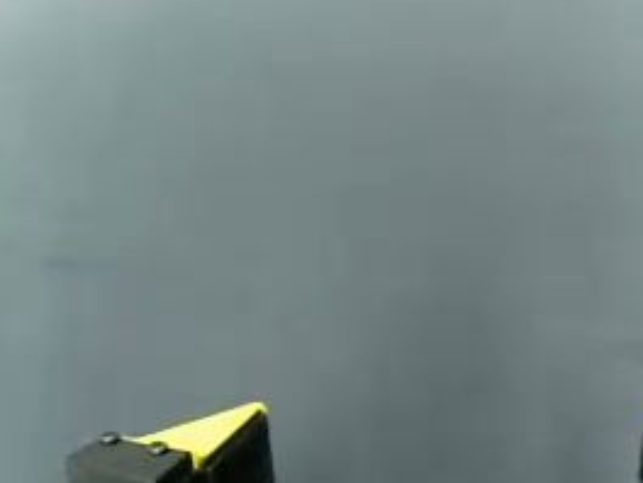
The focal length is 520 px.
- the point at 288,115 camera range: 11 inches
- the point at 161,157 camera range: 11 inches
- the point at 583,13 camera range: 11 inches
